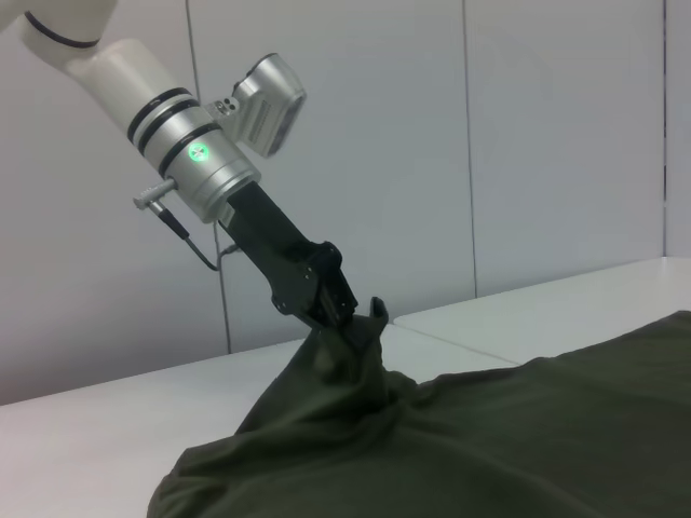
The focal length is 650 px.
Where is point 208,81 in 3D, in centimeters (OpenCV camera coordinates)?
(-17.5, -21.9, 80.5)

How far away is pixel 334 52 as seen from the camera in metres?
0.87

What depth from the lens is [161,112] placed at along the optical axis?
52.1 centimetres

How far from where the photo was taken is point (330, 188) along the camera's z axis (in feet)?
2.93

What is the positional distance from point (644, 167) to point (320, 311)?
832mm

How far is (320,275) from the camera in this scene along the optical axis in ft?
1.68

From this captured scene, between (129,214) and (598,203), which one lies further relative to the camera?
(598,203)

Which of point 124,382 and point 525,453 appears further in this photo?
point 124,382

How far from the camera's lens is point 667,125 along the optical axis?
3.724 feet

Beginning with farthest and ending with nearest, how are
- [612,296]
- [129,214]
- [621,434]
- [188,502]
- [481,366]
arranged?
[612,296]
[129,214]
[481,366]
[621,434]
[188,502]

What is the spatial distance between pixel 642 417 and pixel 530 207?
56.6 cm

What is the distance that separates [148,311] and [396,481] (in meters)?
0.47

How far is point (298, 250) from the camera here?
0.52m

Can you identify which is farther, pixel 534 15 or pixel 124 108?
pixel 534 15

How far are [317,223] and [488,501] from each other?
54.0 cm

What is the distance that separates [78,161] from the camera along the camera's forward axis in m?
0.75

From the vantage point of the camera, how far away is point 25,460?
54.4 cm

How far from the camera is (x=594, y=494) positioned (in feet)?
1.36

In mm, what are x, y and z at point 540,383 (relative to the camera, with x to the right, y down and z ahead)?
(177, 116, 618)

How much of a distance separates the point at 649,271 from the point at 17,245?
93.5 cm

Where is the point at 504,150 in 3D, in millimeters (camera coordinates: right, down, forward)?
(236, -170, 1014)

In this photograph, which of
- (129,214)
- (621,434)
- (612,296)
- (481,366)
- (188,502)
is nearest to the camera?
(188,502)

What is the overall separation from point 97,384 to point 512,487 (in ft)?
1.63
